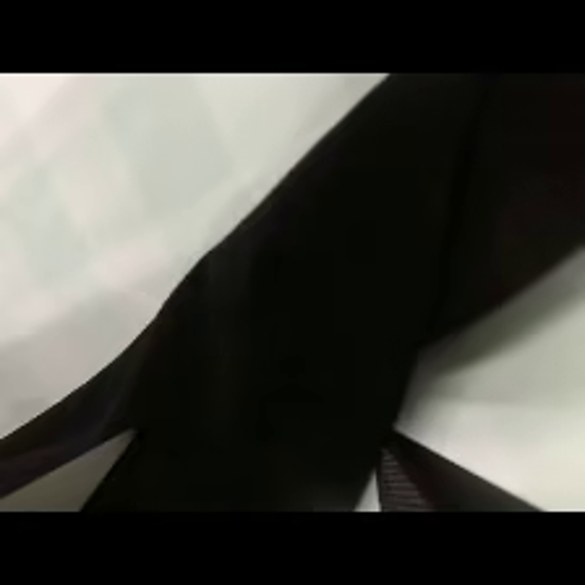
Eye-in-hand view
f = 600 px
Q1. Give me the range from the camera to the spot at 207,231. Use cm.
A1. Approximately 18.8 cm.

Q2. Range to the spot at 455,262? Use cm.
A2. Approximately 14.7 cm.

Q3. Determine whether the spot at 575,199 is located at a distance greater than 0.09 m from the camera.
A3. Yes.

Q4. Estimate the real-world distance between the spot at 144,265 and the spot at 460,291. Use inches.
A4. Approximately 4.3 in.

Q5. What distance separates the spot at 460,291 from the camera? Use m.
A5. Approximately 0.149 m.

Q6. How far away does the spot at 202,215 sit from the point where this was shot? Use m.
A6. Approximately 0.187 m.

